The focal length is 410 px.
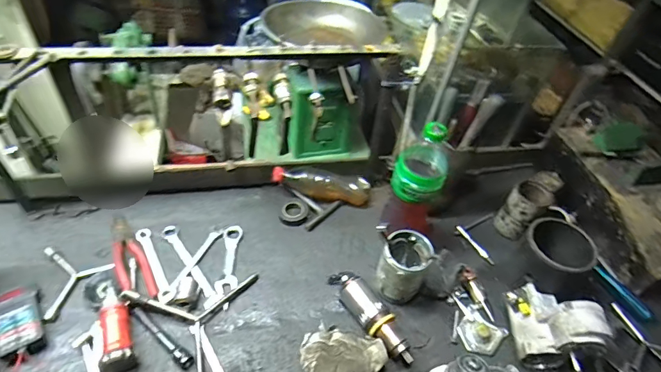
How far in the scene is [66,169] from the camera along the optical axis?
1.13 meters

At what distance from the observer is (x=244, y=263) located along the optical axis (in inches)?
28.65

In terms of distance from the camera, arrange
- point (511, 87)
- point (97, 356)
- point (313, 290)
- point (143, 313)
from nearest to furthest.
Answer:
1. point (97, 356)
2. point (143, 313)
3. point (313, 290)
4. point (511, 87)

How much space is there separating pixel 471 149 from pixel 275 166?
0.37 metres

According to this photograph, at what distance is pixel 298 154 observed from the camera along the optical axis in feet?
3.16

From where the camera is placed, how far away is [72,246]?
0.72 metres

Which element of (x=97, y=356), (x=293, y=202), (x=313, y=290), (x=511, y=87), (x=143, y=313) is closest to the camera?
(x=97, y=356)

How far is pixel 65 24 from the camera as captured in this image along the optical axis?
7.438 ft

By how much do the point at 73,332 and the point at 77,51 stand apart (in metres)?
0.41

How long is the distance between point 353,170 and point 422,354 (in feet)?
1.17

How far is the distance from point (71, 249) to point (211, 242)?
0.775 feet

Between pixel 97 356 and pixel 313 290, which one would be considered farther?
pixel 313 290

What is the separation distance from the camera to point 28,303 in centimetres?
62.1

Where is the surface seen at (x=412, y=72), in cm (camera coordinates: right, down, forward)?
(13.4, -18.7, 68.0)

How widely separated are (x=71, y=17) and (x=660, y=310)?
2.76 m

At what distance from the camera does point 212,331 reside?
2.101 feet

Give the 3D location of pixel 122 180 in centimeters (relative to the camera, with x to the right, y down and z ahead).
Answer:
(-58.6, -1.5, 116.4)

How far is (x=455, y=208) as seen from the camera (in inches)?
36.77

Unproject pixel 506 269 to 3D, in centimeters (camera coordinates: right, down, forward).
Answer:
(33.1, 15.7, 77.3)

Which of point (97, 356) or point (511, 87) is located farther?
point (511, 87)

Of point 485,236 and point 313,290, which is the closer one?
point 313,290

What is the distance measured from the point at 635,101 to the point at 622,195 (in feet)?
4.29

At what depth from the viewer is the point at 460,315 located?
689mm
